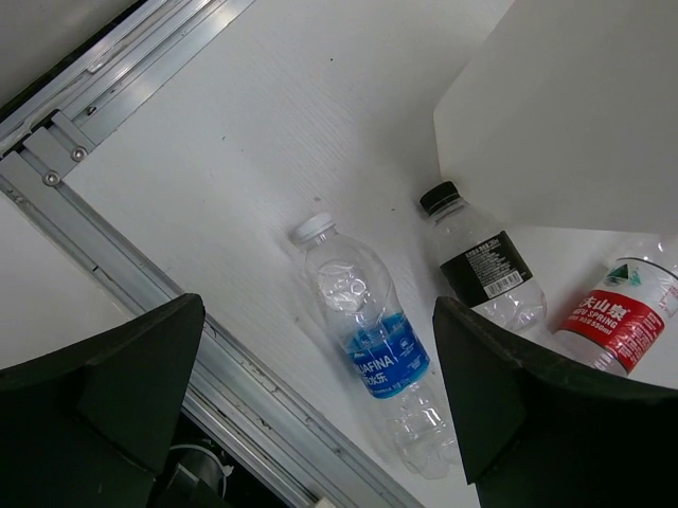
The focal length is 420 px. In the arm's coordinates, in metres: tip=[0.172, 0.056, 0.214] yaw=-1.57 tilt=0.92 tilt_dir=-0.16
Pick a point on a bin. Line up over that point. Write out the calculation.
Bin: pixel (572, 106)
Where the gripper would land: (276, 282)
Offset right in the image ~ 0.146 m
Offset up in the image ~ 0.100 m
Image right, in the arm's axes = (cos(yaw), sin(yaw)) = (cos(-1.57), sin(-1.57)) = (0.001, -1.000)
Image up, in the arm's axes = (-sin(yaw), cos(yaw)) = (1.000, 0.001)
Move = offset right * image right + offset up * image up = 0.146 * (0.001, -1.000) + 0.100 * (1.000, 0.001) = (0.100, -0.146) m
Target = tip + move = (0.172, 0.056) + (0.100, -0.146) = (0.272, -0.090) m
Distance to move = sqrt(0.100**2 + (-0.146)**2) = 0.177 m
Lined up already (within 0.02 m)? 0.177 >= 0.02, so no
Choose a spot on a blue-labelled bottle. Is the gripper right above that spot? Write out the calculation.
Blue-labelled bottle: pixel (371, 349)
Where the gripper would land: (276, 282)
Offset right in the image ~ 0.068 m
Offset up in the image ~ -0.049 m
Image right, in the arm's axes = (cos(yaw), sin(yaw)) = (cos(-1.57), sin(-1.57)) = (0.001, -1.000)
Image up, in the arm's axes = (-sin(yaw), cos(yaw)) = (1.000, 0.001)
Move = offset right * image right + offset up * image up = 0.068 * (0.001, -1.000) + (-0.049) * (1.000, 0.001) = (-0.049, -0.068) m
Target = tip + move = (0.172, 0.056) + (-0.049, -0.068) = (0.123, -0.012) m
Distance to move = sqrt((-0.049)**2 + (-0.068)**2) = 0.084 m
Lined up (within 0.02 m)? 0.084 >= 0.02, so no
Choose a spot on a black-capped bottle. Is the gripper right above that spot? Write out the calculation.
Black-capped bottle: pixel (482, 259)
Where the gripper would land: (276, 282)
Offset right in the image ~ 0.151 m
Offset up in the image ~ 0.018 m
Image right, in the arm's axes = (cos(yaw), sin(yaw)) = (cos(-1.57), sin(-1.57)) = (0.001, -1.000)
Image up, in the arm's axes = (-sin(yaw), cos(yaw)) = (1.000, 0.001)
Move = offset right * image right + offset up * image up = 0.151 * (0.001, -1.000) + 0.018 * (1.000, 0.001) = (0.018, -0.151) m
Target = tip + move = (0.172, 0.056) + (0.018, -0.151) = (0.190, -0.095) m
Distance to move = sqrt(0.018**2 + (-0.151)**2) = 0.152 m
Lined up (within 0.02 m)? 0.152 >= 0.02, so no
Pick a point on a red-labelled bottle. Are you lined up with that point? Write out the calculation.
Red-labelled bottle: pixel (620, 312)
Where the gripper would land: (276, 282)
Offset right in the image ~ 0.282 m
Offset up in the image ~ -0.025 m
Image right, in the arm's axes = (cos(yaw), sin(yaw)) = (cos(-1.57), sin(-1.57)) = (0.001, -1.000)
Image up, in the arm's axes = (-sin(yaw), cos(yaw)) = (1.000, 0.001)
Move = offset right * image right + offset up * image up = 0.282 * (0.001, -1.000) + (-0.025) * (1.000, 0.001) = (-0.025, -0.282) m
Target = tip + move = (0.172, 0.056) + (-0.025, -0.282) = (0.147, -0.226) m
Distance to move = sqrt((-0.025)**2 + (-0.282)**2) = 0.283 m
Lined up (within 0.02 m)? 0.283 >= 0.02, so no
